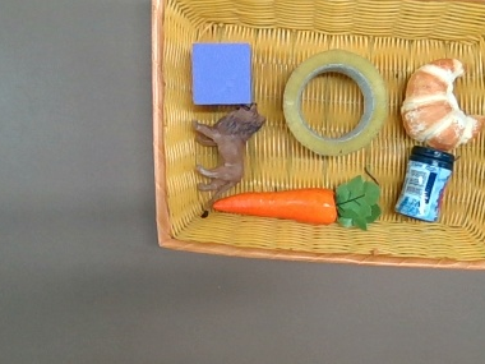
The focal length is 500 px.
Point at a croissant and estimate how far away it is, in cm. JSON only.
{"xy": [434, 119], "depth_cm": 52.4}
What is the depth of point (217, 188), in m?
0.57
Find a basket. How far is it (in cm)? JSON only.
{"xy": [402, 28], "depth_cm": 53.8}
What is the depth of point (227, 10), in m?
0.53
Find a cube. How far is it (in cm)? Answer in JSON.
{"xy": [221, 64], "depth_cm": 49.9}
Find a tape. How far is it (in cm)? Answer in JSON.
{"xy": [341, 61], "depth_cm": 51.6}
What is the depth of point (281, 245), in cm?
54.1
